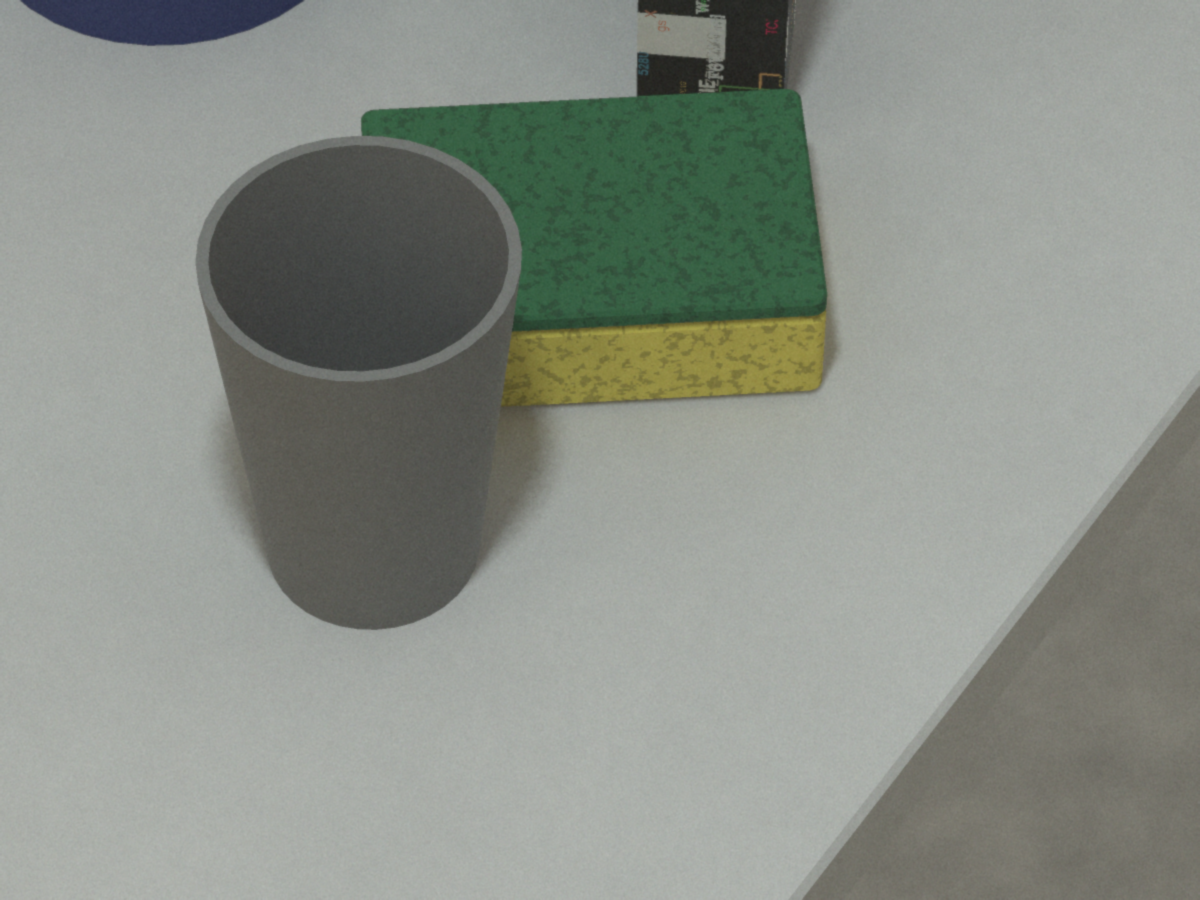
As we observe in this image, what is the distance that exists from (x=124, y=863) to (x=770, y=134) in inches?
10.21

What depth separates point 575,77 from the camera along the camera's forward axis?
133.7 cm

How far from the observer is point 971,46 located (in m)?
1.34

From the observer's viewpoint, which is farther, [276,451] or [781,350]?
[781,350]

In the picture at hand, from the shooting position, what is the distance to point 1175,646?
7.742ft

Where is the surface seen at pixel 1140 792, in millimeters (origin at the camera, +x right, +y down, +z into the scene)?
(253, 160, 2306)

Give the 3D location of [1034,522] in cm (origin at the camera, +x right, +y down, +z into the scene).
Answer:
(10.9, 1.8, 124.2)

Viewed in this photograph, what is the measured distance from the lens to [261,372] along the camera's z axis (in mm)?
1136

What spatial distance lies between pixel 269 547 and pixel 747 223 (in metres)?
0.15

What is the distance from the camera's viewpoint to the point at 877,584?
4.033ft

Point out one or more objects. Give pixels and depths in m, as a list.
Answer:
- cup (364,298): 1.208 m

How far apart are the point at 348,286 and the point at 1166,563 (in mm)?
1237

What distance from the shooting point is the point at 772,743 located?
1199 millimetres

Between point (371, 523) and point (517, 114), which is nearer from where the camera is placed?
point (371, 523)

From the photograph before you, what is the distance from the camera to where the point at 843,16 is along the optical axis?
135.2cm

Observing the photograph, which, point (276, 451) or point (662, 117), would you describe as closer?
point (276, 451)

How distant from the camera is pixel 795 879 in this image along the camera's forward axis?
3.850 ft

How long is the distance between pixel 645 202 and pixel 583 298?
3.6 centimetres
